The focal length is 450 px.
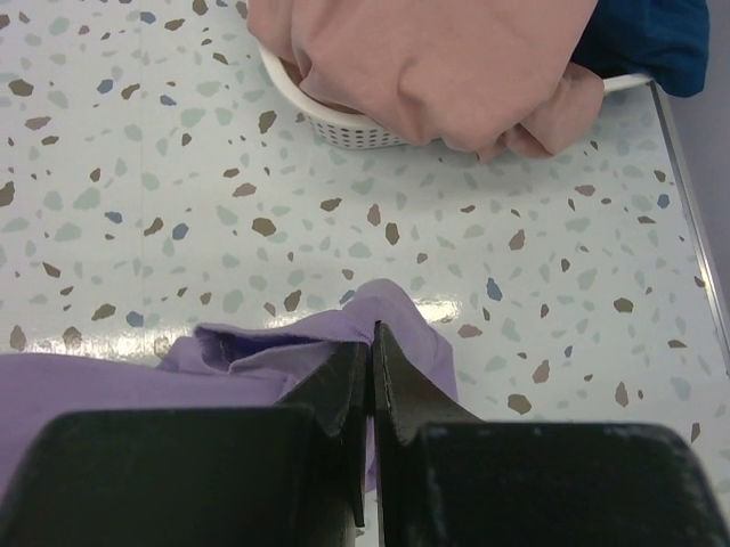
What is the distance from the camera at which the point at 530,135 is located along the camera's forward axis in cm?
34.3

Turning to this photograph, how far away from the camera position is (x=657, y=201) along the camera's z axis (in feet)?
1.427

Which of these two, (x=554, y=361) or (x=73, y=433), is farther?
(x=554, y=361)

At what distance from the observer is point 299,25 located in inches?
10.65

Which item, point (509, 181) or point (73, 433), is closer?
point (73, 433)

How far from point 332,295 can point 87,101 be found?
0.283 m

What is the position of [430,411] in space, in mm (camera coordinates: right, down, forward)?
(4, 10, 34)

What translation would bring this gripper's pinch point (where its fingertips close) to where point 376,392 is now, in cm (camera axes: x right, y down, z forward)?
(0.2, 0.5, -5.8)

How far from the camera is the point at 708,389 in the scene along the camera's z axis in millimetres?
400

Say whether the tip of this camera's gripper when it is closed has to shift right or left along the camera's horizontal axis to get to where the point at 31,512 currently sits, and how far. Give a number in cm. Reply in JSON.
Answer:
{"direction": "left", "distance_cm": 2.1}

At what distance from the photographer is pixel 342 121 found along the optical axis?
1.057ft

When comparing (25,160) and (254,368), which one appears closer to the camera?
(254,368)

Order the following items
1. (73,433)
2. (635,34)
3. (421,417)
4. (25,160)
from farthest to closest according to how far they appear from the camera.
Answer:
1. (25,160)
2. (635,34)
3. (421,417)
4. (73,433)

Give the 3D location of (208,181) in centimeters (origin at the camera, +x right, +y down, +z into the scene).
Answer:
(-14.6, -8.7, 39.4)

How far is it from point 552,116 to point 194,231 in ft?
0.987

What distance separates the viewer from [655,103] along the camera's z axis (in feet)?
1.536

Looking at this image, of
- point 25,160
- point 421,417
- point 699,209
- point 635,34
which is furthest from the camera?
point 699,209

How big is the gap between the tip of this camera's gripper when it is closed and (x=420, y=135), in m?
0.203

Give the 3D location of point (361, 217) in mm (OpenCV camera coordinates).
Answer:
(-12, -57, 401)

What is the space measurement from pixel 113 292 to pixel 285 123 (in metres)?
0.209

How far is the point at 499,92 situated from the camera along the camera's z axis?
29.2 cm

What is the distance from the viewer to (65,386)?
0.330 meters

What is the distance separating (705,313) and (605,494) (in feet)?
1.594

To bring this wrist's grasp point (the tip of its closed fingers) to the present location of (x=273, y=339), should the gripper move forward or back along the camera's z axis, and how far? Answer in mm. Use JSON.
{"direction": "forward", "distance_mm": 176}

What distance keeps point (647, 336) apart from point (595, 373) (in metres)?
0.063

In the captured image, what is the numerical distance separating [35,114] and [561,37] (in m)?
0.433

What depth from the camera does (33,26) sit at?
40.9 cm
